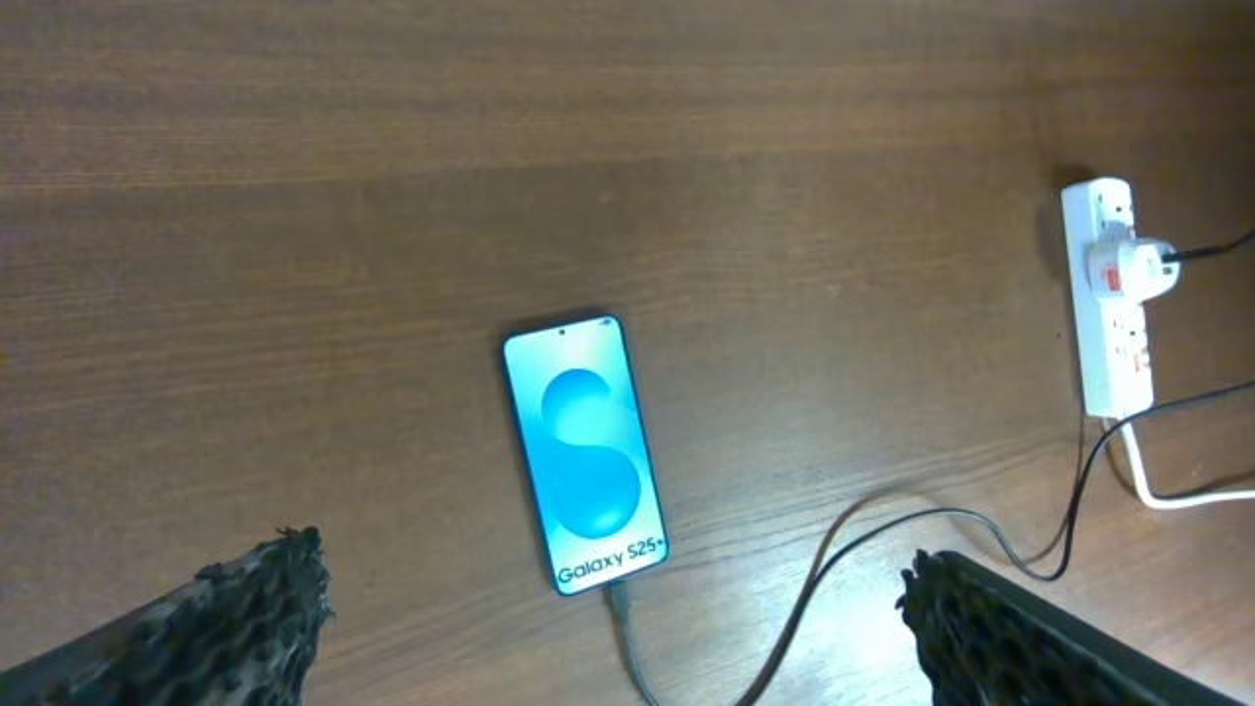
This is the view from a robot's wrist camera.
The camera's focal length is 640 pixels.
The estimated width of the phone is 3in.
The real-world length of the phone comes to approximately 6in.
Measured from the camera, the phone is 15in away.
